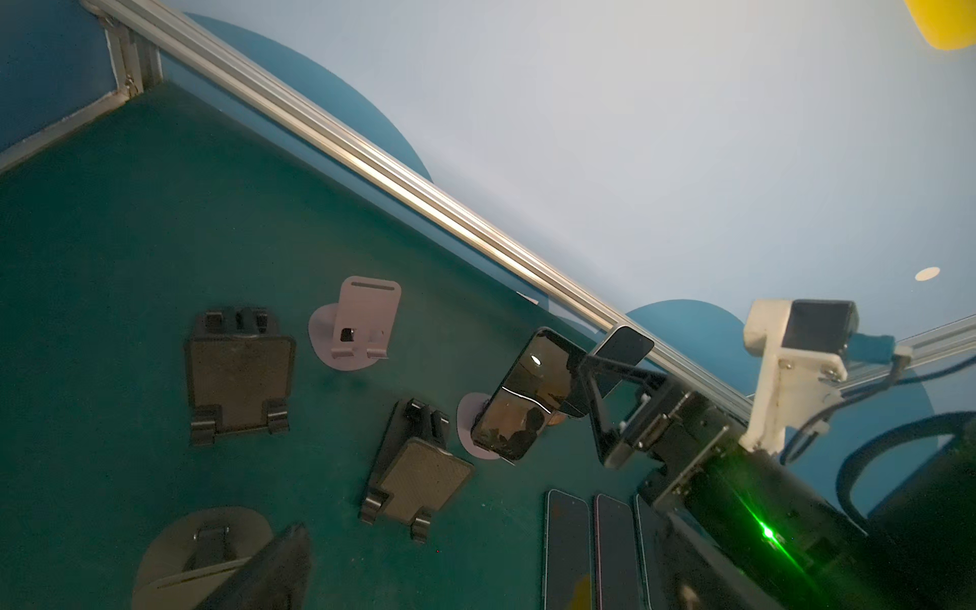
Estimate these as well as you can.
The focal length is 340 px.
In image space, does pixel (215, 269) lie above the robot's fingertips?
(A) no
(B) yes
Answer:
(B) yes
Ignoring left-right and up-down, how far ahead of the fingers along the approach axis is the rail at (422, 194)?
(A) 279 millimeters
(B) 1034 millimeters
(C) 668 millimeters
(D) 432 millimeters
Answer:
(D) 432 millimeters
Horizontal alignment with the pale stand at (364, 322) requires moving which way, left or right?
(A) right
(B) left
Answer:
(B) left
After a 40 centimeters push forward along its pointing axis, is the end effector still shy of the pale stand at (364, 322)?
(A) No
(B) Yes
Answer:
(A) No
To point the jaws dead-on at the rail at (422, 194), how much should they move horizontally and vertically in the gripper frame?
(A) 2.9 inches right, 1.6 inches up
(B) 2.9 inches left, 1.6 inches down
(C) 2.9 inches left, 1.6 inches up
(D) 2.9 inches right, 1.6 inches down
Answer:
(C) 2.9 inches left, 1.6 inches up
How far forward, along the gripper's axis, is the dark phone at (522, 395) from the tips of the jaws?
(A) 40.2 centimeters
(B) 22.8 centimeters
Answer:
(B) 22.8 centimeters
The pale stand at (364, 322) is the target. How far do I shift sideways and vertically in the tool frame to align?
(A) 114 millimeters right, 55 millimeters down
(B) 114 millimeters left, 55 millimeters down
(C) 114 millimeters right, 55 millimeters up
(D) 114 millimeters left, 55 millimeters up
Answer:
(B) 114 millimeters left, 55 millimeters down
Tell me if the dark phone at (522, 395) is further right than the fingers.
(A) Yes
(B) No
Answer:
(A) Yes
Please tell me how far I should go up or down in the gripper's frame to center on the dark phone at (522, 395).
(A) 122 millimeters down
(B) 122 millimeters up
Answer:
(A) 122 millimeters down
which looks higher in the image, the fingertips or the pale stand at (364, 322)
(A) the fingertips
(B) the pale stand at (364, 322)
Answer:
(B) the pale stand at (364, 322)
